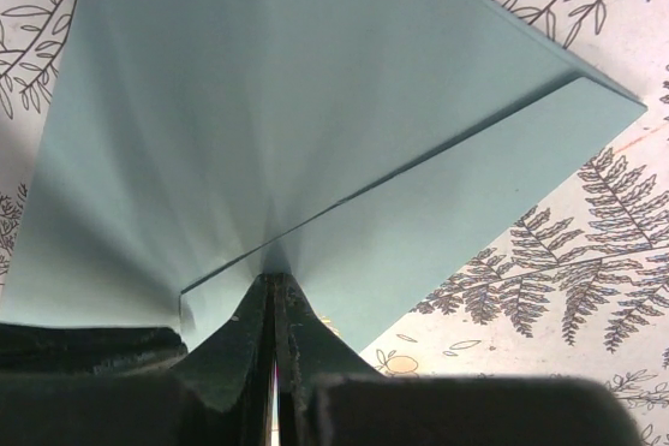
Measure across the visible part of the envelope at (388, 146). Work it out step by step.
Physical span ≈ 12.3 cm
Opposite edges: (50, 110), (577, 167)
Span in the image = sqrt((577 - 50)^2 + (167 - 110)^2) = 530 px
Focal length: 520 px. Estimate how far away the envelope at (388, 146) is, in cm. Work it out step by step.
Depth = focal length * physical span / span in the image = 520 * 12.3 / 530 = 12.1 cm
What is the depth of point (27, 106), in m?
0.12
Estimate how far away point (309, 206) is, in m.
0.13
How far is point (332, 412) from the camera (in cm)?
3.2
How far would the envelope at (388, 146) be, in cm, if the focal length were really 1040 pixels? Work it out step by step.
Depth = focal length * physical span / span in the image = 1040 * 12.3 / 530 = 24.1 cm
